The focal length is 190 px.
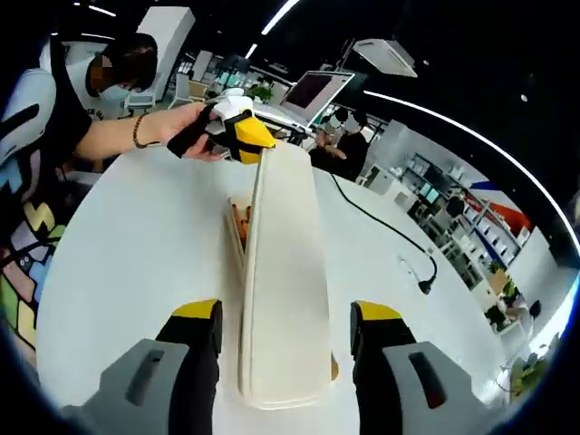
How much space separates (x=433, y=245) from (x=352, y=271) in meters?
0.743

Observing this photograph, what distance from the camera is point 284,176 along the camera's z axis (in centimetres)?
16.7

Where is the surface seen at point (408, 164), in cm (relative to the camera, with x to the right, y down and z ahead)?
(307.6, -135.6, 405.8)

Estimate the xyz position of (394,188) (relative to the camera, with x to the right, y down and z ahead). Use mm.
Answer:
(1826, -489, 2886)

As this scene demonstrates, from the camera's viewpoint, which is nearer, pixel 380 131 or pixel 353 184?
pixel 353 184

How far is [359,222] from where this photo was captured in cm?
44.8

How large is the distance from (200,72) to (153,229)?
4723mm

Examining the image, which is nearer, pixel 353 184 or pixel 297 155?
pixel 297 155

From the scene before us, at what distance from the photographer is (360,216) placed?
486 millimetres

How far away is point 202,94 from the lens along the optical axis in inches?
117.37

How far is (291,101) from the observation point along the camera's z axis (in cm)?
66.3

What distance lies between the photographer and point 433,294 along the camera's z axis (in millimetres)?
331

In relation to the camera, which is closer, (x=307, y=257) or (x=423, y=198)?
(x=307, y=257)

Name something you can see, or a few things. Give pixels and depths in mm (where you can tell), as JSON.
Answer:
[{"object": "black cable", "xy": [391, 228]}, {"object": "monitor", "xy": [313, 90], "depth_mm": 574}, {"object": "cutlery case", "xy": [280, 291], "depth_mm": 103}, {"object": "white desk", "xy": [136, 264], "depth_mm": 130}]

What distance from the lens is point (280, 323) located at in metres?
0.091

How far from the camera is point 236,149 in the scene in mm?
211

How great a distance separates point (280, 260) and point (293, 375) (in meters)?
0.072

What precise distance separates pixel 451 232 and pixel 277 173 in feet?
13.713
